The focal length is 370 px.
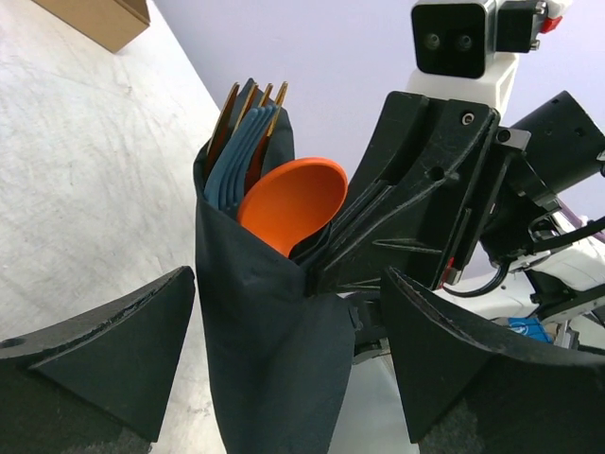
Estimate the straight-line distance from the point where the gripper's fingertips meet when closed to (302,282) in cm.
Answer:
0.8

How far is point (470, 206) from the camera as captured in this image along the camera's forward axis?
0.201 meters

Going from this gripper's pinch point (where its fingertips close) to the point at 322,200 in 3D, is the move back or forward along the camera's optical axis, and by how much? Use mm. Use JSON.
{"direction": "back", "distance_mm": 19}

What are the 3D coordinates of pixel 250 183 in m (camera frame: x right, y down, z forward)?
(-0.017, -0.016, 0.126)

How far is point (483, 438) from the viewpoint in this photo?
7.0cm

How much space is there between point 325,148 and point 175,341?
0.645 meters

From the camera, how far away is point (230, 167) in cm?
11.5

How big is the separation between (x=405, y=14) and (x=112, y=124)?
0.502 m

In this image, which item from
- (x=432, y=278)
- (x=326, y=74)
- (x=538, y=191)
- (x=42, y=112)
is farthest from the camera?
(x=326, y=74)

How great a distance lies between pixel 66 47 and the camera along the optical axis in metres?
0.378

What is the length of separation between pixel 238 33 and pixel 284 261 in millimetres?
651

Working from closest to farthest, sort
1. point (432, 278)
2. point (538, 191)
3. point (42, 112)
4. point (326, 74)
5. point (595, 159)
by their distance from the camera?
point (432, 278) < point (595, 159) < point (538, 191) < point (42, 112) < point (326, 74)

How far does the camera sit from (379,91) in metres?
0.673

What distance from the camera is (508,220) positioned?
0.285 meters

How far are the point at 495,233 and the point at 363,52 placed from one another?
1.558 feet

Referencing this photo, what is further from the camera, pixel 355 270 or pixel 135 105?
pixel 135 105

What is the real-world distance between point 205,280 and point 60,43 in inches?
14.89

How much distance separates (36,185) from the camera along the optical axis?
0.937ft

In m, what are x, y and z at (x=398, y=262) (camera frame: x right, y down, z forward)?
(0.051, 0.016, 0.195)

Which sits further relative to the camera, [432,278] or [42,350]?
[432,278]

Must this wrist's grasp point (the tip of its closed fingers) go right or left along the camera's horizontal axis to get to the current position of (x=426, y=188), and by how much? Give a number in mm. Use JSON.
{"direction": "right", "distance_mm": 64}

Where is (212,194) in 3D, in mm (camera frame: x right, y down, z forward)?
(-27, -11, 115)

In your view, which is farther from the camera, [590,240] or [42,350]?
[590,240]

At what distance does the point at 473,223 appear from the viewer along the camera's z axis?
7.95 inches

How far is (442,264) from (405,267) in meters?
0.020

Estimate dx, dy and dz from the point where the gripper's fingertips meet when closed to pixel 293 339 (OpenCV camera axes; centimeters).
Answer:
(0.2, 2.8, 0.8)

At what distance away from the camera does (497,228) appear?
28.8 centimetres
